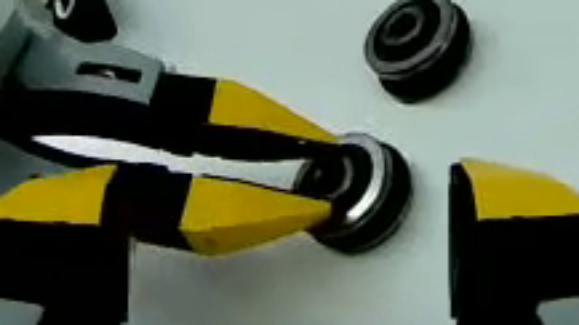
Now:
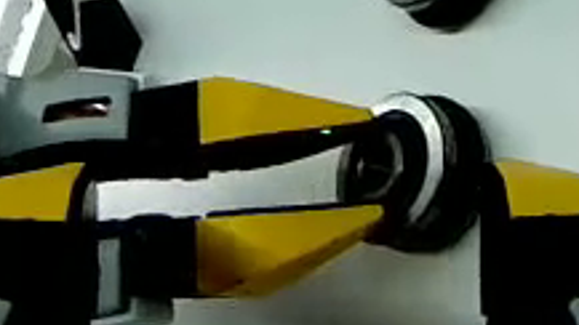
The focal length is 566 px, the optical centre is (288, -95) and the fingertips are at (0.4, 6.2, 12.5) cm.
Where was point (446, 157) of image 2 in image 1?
[383, 187]
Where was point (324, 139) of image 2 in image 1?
[296, 149]
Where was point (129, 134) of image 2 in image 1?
[150, 102]
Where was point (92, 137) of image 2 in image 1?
[118, 95]
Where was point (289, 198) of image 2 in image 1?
[259, 179]
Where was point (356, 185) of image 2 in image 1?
[311, 185]
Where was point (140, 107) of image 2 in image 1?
[164, 85]
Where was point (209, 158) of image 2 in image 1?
[216, 137]
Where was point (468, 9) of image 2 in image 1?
[426, 90]
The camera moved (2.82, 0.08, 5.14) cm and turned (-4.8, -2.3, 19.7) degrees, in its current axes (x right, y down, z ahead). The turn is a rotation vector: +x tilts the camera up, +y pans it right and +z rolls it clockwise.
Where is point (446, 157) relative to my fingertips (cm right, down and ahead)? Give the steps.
Match in image 1: (383, 187)
Lens distortion: too large to triangulate
Estimated depth ≈ 11.9 cm
Right of the camera ≈ 3.7 cm
Down from the camera ≈ 5.9 cm
Offset = (right, down, depth) - fingertips = (3.7, 5.9, 11.9) - (0.4, 6.2, 12.5) = (3.3, -0.3, -0.6) cm
Between the fingers? maybe
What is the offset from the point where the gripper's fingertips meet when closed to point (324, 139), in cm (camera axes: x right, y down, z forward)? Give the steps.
Match in image 1: (296, 149)
Lens distortion: too large to triangulate
Estimated depth ≈ 14.0 cm
Right of the camera ≈ 0.9 cm
Down from the camera ≈ 6.2 cm
Offset = (right, down, depth) - fingertips = (0.9, 6.2, 14.0) - (0.4, 6.2, 12.5) = (0.5, 0.0, 1.5) cm
Between the fingers? maybe
